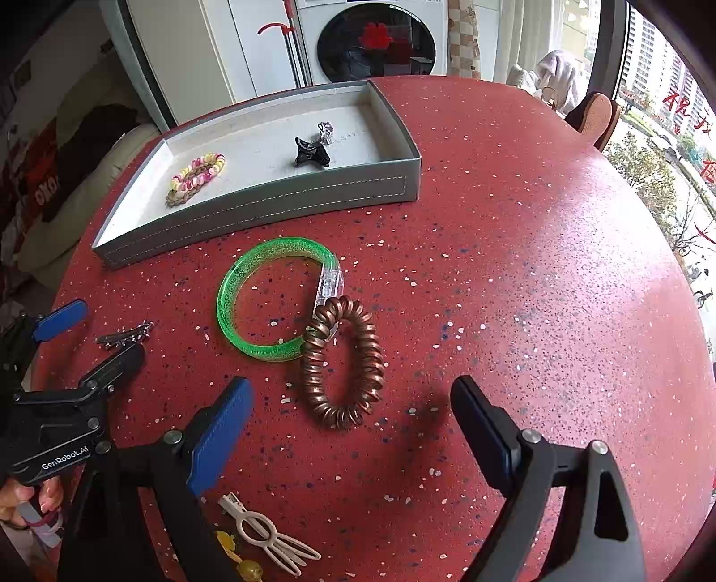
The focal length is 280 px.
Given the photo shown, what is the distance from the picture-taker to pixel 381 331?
142 millimetres

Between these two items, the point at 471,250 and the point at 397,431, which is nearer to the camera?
the point at 397,431

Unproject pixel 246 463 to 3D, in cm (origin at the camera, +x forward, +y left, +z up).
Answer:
(11.6, 5.3, -7.9)

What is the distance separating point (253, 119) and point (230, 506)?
15.19 inches

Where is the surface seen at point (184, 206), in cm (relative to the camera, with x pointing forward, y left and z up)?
(21.5, 15.8, 9.4)

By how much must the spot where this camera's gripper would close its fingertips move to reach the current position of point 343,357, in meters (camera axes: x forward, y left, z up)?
(0.008, 0.004, 0.011)

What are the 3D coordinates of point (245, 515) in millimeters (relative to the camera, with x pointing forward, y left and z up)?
(96, 50, -100)

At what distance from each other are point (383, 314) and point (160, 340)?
0.15 metres

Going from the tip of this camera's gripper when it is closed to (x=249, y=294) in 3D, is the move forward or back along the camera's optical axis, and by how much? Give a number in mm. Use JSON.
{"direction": "forward", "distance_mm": 32}

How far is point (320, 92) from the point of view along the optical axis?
0.26 meters

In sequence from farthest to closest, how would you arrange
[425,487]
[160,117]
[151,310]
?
[160,117]
[151,310]
[425,487]

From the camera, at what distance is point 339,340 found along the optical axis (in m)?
0.14

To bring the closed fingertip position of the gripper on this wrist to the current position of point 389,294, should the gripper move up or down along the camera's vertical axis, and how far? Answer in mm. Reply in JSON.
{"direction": "up", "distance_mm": 43}

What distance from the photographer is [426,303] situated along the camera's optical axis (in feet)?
0.48

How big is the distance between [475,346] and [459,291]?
0.03m

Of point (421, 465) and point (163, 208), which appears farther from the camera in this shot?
point (163, 208)

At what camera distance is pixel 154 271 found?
186mm

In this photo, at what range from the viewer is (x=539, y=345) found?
12.6 centimetres

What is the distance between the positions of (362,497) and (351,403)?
0.05 metres

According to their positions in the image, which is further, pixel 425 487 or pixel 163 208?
pixel 163 208

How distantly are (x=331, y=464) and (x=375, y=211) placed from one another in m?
0.16

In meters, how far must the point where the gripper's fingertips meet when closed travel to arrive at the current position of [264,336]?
0.06

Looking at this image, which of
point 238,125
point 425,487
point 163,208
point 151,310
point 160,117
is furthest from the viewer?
point 160,117

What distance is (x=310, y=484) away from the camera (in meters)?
0.11

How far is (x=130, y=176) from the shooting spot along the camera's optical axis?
0.31m

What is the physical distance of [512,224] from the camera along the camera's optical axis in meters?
0.17

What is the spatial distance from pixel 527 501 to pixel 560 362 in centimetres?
10.9
